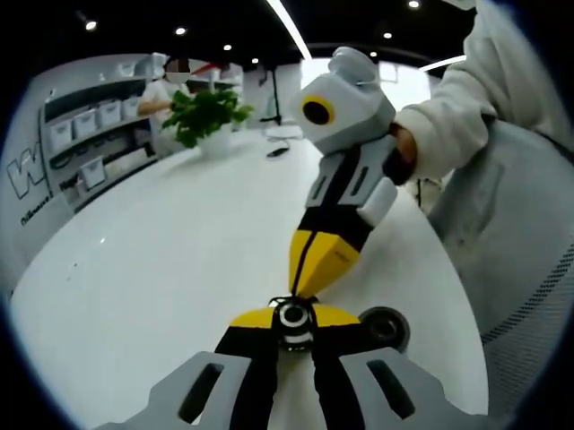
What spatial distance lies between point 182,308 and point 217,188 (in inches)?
11.57

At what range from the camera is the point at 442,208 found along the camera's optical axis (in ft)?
0.71

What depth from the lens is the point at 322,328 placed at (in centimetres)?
8.3

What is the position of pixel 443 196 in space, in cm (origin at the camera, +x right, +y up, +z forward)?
(22.6, 3.5, 21.5)

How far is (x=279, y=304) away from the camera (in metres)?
0.12

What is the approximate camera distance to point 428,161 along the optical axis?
156 millimetres

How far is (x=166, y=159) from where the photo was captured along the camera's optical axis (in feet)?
3.11

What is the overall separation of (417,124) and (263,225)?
8.84 inches

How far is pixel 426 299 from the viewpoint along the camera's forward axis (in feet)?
0.42

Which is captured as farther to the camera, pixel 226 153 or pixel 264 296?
pixel 226 153

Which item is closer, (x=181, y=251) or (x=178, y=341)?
(x=178, y=341)

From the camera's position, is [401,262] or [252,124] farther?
[252,124]

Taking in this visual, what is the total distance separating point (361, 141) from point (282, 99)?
5347 mm

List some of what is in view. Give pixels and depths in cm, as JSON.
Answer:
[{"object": "loose wheel", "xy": [386, 329], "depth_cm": 9.9}, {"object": "held wheel", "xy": [293, 315], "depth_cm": 11.9}]

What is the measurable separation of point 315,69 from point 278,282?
553.3 cm

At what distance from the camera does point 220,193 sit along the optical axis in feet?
1.17

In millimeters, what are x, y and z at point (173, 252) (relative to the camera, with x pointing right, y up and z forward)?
(-153, -42, 213)

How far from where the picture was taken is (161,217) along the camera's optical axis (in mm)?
301
